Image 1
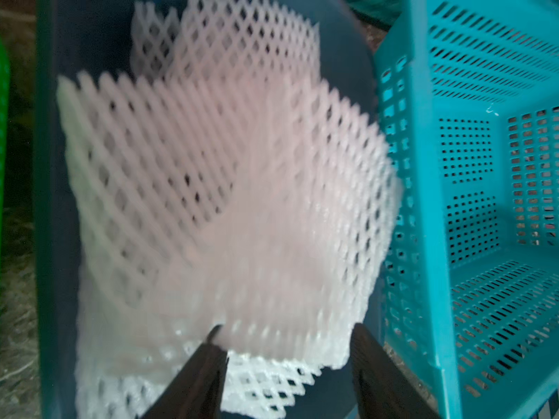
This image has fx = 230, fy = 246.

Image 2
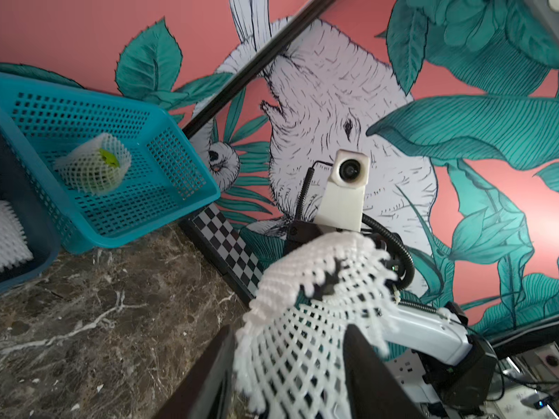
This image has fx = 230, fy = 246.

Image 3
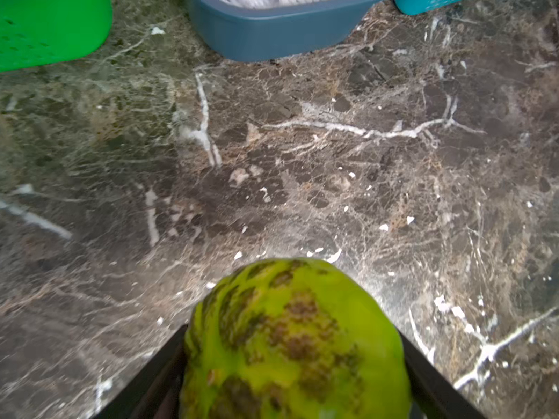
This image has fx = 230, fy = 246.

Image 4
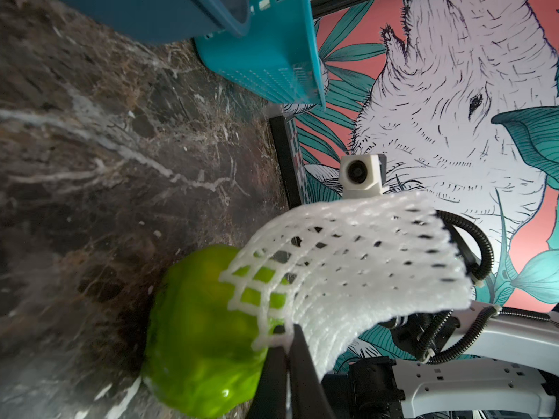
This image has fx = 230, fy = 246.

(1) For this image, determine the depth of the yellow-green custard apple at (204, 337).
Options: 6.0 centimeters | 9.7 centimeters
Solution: 9.7 centimeters
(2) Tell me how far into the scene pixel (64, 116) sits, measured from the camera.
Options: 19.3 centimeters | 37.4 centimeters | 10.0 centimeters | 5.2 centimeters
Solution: 10.0 centimeters
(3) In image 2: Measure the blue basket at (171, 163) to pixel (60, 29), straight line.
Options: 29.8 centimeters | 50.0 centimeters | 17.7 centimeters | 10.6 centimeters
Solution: 29.8 centimeters
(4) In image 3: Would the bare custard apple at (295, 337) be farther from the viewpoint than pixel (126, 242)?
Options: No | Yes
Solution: No
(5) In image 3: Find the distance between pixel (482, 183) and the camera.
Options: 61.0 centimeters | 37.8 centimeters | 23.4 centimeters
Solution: 23.4 centimeters
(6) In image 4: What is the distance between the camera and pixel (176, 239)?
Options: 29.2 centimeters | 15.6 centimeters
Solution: 15.6 centimeters
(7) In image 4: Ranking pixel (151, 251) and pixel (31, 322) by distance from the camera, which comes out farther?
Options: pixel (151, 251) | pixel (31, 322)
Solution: pixel (151, 251)
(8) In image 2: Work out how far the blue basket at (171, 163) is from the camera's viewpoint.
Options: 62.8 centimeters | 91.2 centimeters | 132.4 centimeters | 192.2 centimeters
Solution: 62.8 centimeters
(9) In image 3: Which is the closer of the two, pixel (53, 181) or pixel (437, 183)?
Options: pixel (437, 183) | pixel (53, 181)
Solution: pixel (53, 181)
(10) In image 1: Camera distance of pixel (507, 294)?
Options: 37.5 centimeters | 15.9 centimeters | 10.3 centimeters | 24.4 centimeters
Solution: 24.4 centimeters
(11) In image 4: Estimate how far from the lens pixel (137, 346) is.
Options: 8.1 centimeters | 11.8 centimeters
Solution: 11.8 centimeters
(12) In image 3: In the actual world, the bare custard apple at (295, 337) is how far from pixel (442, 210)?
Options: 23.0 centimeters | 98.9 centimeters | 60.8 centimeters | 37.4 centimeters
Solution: 23.0 centimeters
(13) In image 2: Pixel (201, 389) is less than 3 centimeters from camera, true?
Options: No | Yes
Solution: No
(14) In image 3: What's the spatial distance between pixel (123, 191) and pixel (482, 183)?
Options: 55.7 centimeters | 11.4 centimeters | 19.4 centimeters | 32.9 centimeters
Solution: 32.9 centimeters
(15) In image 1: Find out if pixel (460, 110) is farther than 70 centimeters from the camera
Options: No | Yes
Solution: No
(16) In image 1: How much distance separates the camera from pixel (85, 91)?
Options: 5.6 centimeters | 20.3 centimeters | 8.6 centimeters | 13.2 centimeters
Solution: 8.6 centimeters
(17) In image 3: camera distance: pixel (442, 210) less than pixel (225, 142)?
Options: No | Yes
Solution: No
